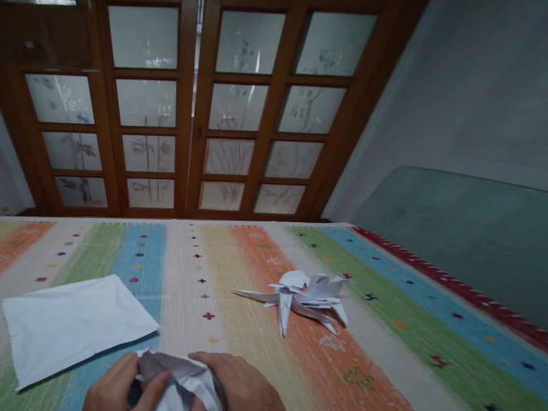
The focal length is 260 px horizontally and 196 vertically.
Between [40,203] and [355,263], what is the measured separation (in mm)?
2438

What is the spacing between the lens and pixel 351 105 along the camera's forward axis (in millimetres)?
2373

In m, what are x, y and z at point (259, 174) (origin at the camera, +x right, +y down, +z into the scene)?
(-0.128, -0.341, 2.386)

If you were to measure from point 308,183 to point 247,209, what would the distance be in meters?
0.597

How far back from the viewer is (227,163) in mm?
2279

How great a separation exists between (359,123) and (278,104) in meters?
0.677

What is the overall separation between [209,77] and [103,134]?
88.3cm

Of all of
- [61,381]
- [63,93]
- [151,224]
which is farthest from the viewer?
[63,93]

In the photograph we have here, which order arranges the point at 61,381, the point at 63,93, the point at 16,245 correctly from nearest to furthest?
1. the point at 61,381
2. the point at 16,245
3. the point at 63,93

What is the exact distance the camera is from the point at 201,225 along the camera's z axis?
2.753 feet

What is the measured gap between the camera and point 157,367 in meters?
0.219

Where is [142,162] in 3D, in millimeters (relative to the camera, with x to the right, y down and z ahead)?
(-1034, -489, 2027)

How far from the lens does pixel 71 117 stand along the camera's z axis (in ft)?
5.636

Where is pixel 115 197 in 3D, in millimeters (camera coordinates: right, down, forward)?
(-1366, -143, 2083)

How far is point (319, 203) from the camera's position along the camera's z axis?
9.012 ft

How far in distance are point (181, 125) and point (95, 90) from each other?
2.074 feet

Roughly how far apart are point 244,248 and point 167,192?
5.705 ft

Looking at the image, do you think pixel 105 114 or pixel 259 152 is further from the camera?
pixel 259 152

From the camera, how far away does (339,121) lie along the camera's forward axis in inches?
95.89

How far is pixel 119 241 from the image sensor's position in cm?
61.9

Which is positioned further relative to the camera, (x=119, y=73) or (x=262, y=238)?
(x=119, y=73)

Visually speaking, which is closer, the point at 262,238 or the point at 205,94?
the point at 262,238

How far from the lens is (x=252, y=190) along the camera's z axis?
2.461 meters
